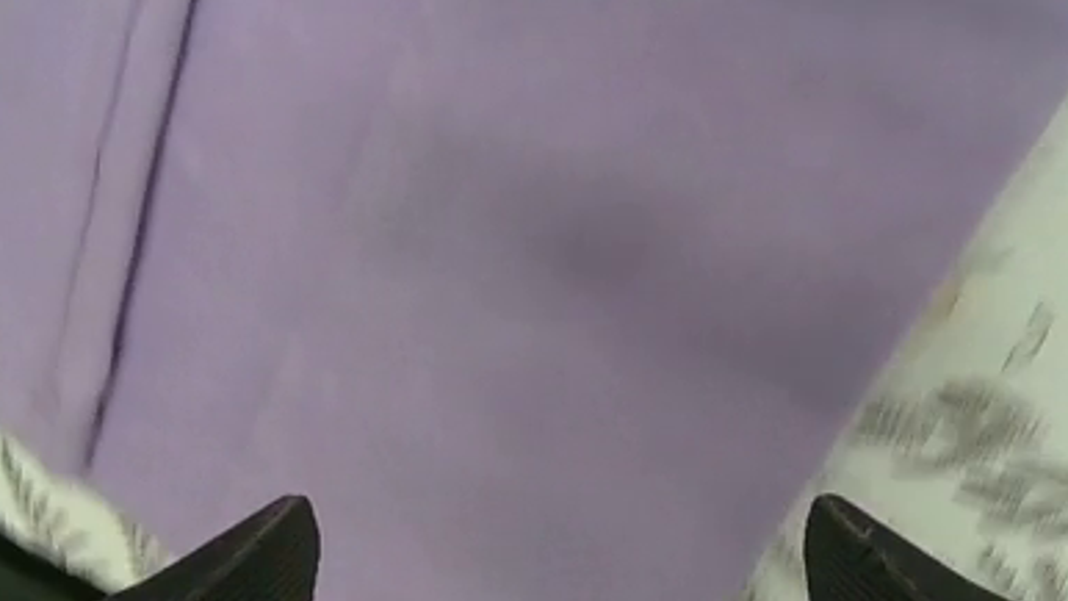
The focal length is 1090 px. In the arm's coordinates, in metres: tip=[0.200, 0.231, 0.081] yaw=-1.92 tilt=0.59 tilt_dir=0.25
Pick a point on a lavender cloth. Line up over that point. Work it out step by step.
Lavender cloth: at (632, 37)
Going straight down, the gripper lands at: (687, 355)
Error right in the image ~ -0.011 m
Error up in the image ~ 0.058 m
Image right, in the arm's axes = (cos(yaw), sin(yaw)) = (cos(-1.92), sin(-1.92)) = (-0.342, -0.940)
Image up, in the arm's axes = (-sin(yaw), cos(yaw)) = (0.940, -0.342)
Move = error right * image right + error up * image up = -0.011 * (-0.342, -0.940) + 0.058 * (0.940, -0.342) = (0.058, -0.009) m
New position = tip + move = (0.200, 0.231) + (0.058, -0.009) = (0.258, 0.222) m
Distance to move = sqrt(0.058**2 + (-0.009)**2) = 0.059 m
Already lined up (within 0.02 m)? 0.059 >= 0.02, so no
